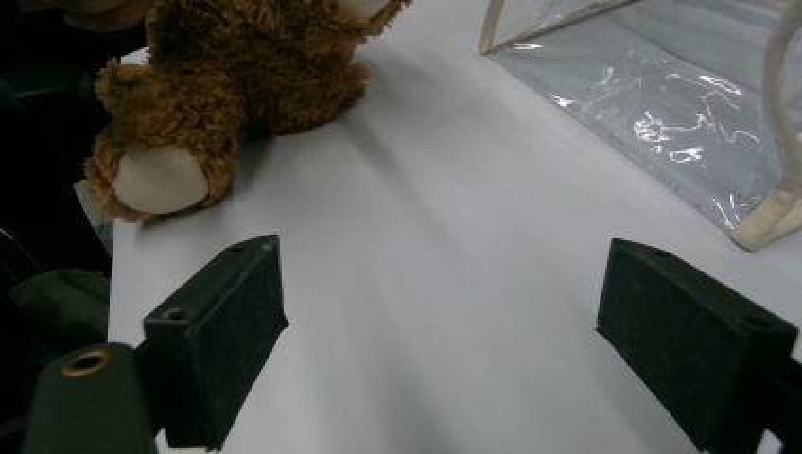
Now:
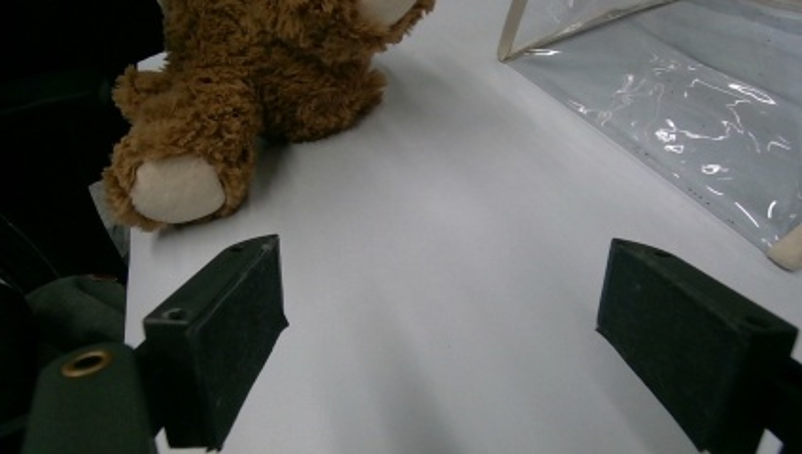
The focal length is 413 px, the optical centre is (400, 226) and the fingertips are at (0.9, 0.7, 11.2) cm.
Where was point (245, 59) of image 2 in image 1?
[227, 51]
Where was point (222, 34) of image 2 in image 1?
[204, 27]
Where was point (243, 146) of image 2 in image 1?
[226, 137]
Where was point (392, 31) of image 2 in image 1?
[372, 23]
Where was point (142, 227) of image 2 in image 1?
[126, 218]
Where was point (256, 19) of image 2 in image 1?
[237, 11]
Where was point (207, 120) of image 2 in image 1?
[189, 110]
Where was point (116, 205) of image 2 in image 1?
[98, 195]
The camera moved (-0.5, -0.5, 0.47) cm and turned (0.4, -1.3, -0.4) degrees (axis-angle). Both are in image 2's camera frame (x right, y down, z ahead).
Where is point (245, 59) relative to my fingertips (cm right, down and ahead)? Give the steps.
Match in image 1: (227, 51)
Lens distortion: small
With the camera's turn undone = (227, 51) rotated by (-0.4, 1.3, 0.4) degrees = (240, 55)
Parallax in x = 240 - 245 = -5 px, too small to triangulate
Estimated depth ≈ 25.0 cm
Right of the camera ≈ -9.5 cm
Down from the camera ≈ -10.3 cm
From the fingertips = (right, down, depth) - fingertips = (-9.5, -10.3, 25.0) - (0.9, 0.7, 11.2) = (-10.4, -11.0, 13.8) cm
Is that point where the fingertips would close? no
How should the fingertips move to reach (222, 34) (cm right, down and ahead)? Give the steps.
Match in image 1: (204, 27)
Lens distortion: small
With the camera's turn undone = (204, 27) rotated by (-0.4, 1.3, 0.4) degrees = (217, 31)
Parallax in x = 217 - 222 = -5 px, too small to triangulate
Estimated depth ≈ 24.4 cm
Right of the camera ≈ -10.6 cm
Down from the camera ≈ -11.5 cm
From the fingertips = (right, down, depth) - fingertips = (-10.6, -11.5, 24.4) - (0.9, 0.7, 11.2) = (-11.5, -12.2, 13.2) cm
Is that point where the fingertips would close? no
